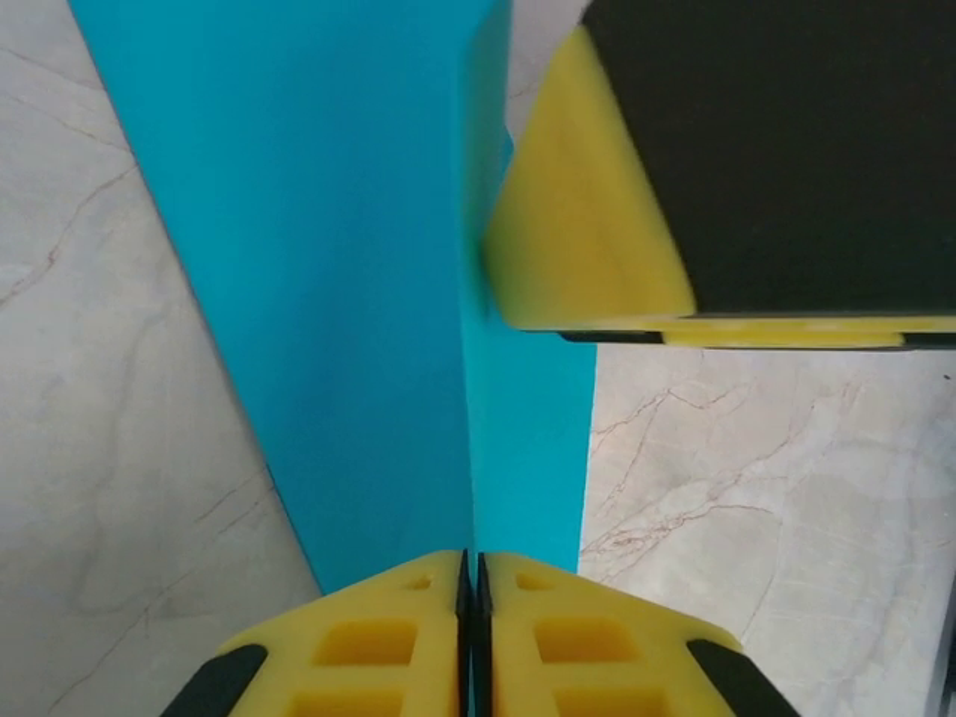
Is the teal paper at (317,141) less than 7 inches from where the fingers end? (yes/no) yes
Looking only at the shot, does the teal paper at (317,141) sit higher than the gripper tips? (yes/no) yes
